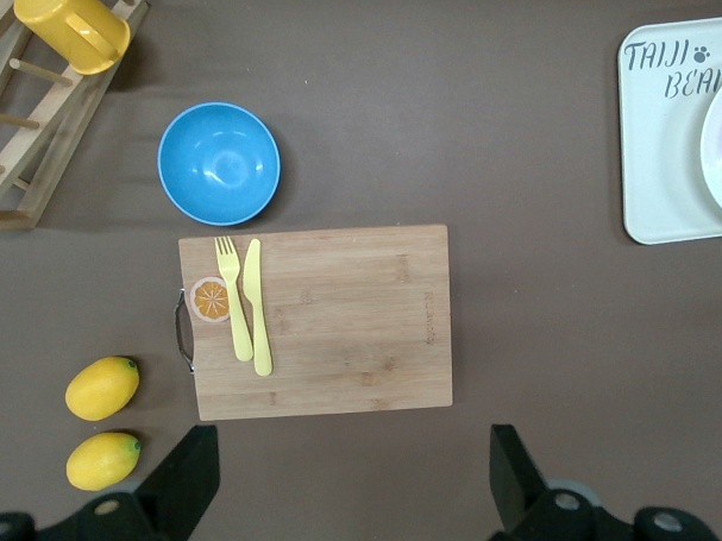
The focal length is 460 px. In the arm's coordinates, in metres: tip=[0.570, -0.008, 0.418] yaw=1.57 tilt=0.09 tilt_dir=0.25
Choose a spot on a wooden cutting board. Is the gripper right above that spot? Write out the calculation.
Wooden cutting board: at (358, 296)
Going straight down, the gripper lands at: (368, 254)
Offset right in the picture ≈ -0.014 m
Offset up in the picture ≈ -0.053 m
Picture right, in the arm's axes = (cos(yaw), sin(yaw)) = (cos(1.57), sin(1.57)) = (0.001, 1.000)
Picture up, in the arm's axes = (-sin(yaw), cos(yaw)) = (-1.000, 0.001)
Move = offset right × picture right + offset up × picture up = -0.014 × (0.001, 1.000) + (-0.053) × (-1.000, 0.001) = (0.053, -0.014) m
Target = tip + move = (0.570, -0.008) + (0.053, -0.014) = (0.623, -0.022) m
Distance to move = √(0.053² + (-0.014)²) = 0.055 m
Lined up (within 0.02 m)? 0.055 ≥ 0.02, so no
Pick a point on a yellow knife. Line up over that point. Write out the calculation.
Yellow knife: at (252, 270)
Going straight down, the gripper lands at: (368, 254)
Offset right in the picture ≈ -0.143 m
Offset up in the picture ≈ -0.016 m
Picture right, in the arm's axes = (cos(yaw), sin(yaw)) = (cos(1.57), sin(1.57)) = (0.001, 1.000)
Picture up, in the arm's axes = (-sin(yaw), cos(yaw)) = (-1.000, 0.001)
Move = offset right × picture right + offset up × picture up = -0.143 × (0.001, 1.000) + (-0.016) × (-1.000, 0.001) = (0.016, -0.143) m
Target = tip + move = (0.570, -0.008) + (0.016, -0.143) = (0.586, -0.151) m
Distance to move = √(0.016² + (-0.143)²) = 0.144 m
Lined up already (within 0.02 m)? 0.144 ≥ 0.02, so no
